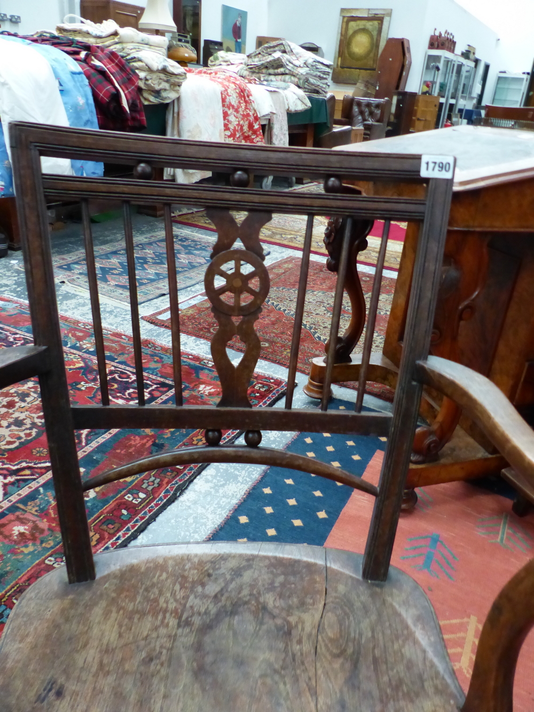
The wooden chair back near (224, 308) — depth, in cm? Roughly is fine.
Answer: 86
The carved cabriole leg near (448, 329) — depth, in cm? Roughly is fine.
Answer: 139
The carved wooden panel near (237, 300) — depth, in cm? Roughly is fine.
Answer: 86
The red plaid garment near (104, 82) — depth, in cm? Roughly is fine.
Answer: 288
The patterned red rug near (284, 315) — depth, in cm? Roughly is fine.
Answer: 253
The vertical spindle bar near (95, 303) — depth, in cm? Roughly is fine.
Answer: 85
